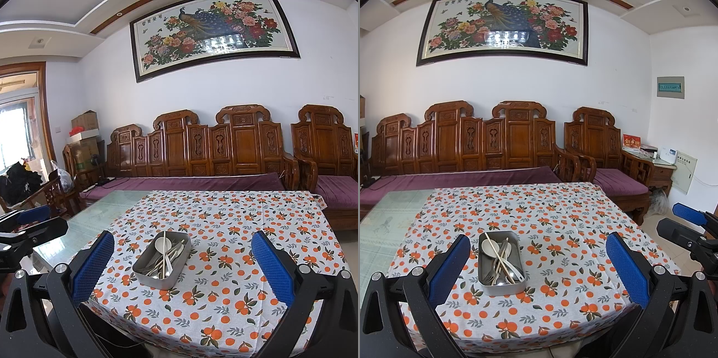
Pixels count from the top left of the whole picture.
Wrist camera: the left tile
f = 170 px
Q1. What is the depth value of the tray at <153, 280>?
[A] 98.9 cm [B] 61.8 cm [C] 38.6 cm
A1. [C]

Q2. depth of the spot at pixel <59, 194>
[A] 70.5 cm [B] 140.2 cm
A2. [B]

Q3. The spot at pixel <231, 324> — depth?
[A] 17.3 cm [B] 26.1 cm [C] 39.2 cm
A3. [B]

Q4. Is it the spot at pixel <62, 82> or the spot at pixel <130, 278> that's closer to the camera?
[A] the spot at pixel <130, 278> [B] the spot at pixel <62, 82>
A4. [A]

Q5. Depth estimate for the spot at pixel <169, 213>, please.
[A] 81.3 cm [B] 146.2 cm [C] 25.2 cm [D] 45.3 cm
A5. [A]

